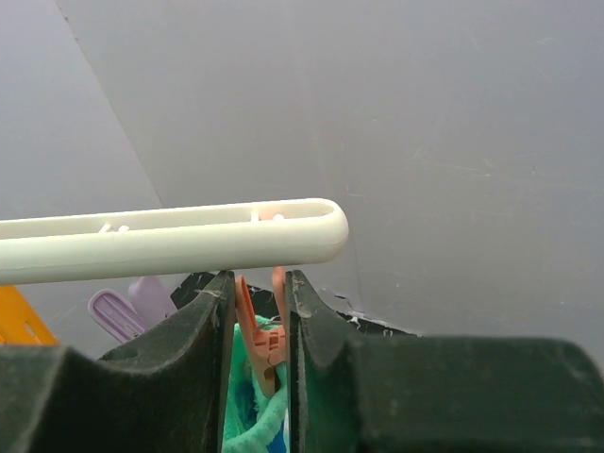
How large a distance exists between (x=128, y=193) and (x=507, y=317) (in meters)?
0.63

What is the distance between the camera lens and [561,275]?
0.45 metres

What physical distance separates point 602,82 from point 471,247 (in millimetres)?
210

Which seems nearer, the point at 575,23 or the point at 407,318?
the point at 575,23

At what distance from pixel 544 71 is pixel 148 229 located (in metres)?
0.35

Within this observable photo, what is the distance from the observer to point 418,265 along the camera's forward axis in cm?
54.5

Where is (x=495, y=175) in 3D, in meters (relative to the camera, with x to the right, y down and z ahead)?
(0.194, -0.052, 0.420)

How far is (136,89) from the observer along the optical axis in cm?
62.4

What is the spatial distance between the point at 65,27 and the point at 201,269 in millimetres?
641

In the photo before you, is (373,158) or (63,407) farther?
(373,158)

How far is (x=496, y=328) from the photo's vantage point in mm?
538

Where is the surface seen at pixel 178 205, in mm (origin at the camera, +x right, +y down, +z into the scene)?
(-238, -41, 777)

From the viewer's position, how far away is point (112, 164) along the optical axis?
27.40 inches

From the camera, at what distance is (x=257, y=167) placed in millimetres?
593

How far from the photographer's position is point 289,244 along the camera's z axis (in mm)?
136

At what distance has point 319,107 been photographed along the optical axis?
47.9 centimetres

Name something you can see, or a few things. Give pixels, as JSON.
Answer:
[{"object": "white hanger", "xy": [116, 245]}]

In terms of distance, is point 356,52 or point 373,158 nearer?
point 356,52
